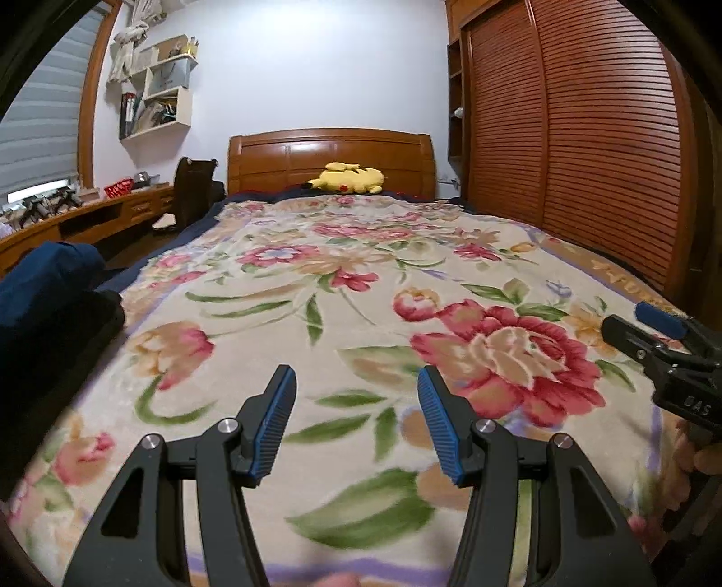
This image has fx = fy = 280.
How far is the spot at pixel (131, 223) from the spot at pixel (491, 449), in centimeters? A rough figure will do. 172 cm.
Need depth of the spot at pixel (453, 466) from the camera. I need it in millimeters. 66 mm.
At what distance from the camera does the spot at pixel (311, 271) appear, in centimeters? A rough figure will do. 56 cm.
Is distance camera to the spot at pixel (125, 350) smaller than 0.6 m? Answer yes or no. Yes.
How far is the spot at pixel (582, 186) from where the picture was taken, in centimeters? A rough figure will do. 72 cm.
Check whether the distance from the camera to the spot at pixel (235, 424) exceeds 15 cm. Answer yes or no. No.
